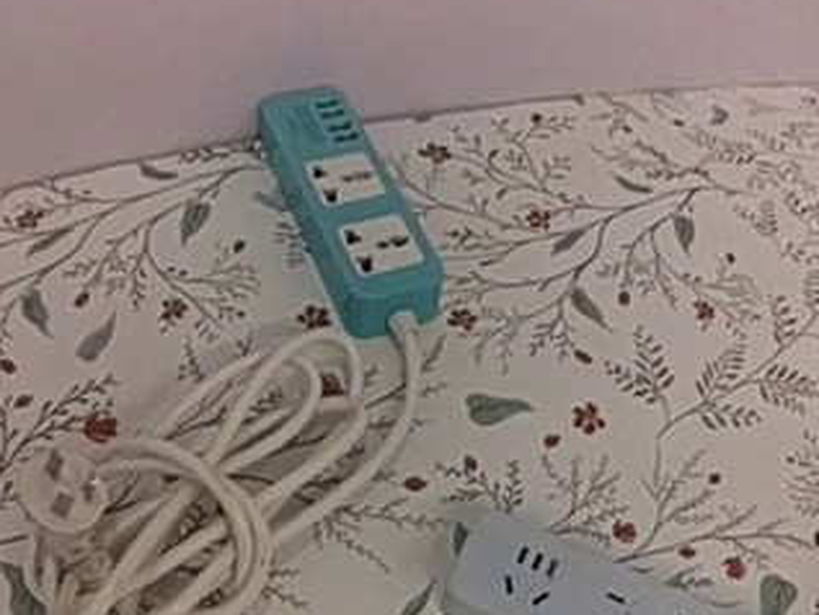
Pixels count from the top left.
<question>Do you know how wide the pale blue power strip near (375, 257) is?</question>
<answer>around 0.05 m</answer>
